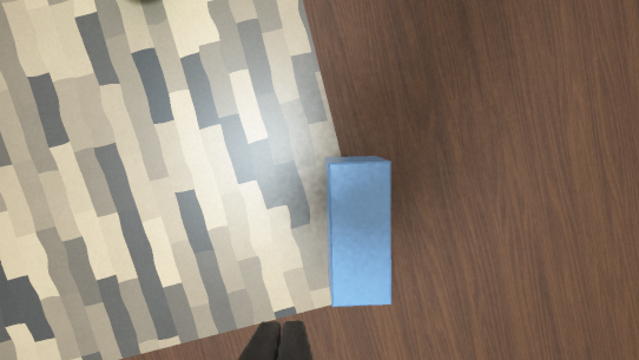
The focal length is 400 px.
1. In this image, which is closer: the spot at pixel (175, 83) or the block near (358, 230)?
The block near (358, 230)
2. Say the depth of the spot at pixel (519, 133).
35.0cm
3. Is the camera more than 28cm away from the spot at pixel (505, 283)?
Yes
